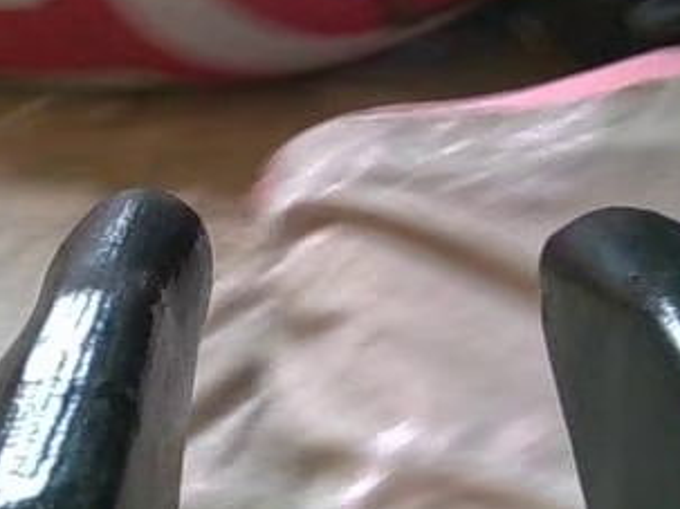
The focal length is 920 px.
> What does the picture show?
Two shiny black gripper fingers are over a wrinkled, pale, glossy material with a pink edge, with a red and white object behind it on a brown surface.
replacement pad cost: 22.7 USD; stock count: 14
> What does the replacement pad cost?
The replacement pad costs 22.7 USD.
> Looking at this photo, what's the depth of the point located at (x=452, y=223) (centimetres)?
about 50.3 centimetres
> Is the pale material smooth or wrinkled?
Wrinkled.
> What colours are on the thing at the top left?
Red and white.
